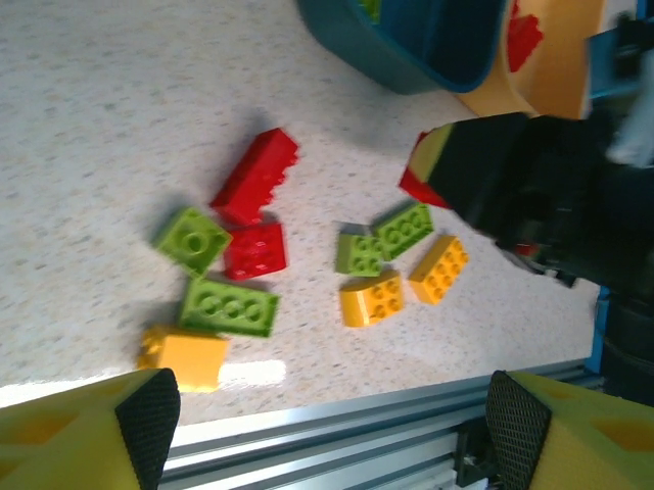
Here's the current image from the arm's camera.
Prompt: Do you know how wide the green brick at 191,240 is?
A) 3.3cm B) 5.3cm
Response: A

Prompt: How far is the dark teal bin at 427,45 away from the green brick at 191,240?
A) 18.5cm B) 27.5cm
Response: B

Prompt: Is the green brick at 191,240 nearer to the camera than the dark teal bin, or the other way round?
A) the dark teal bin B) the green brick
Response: B

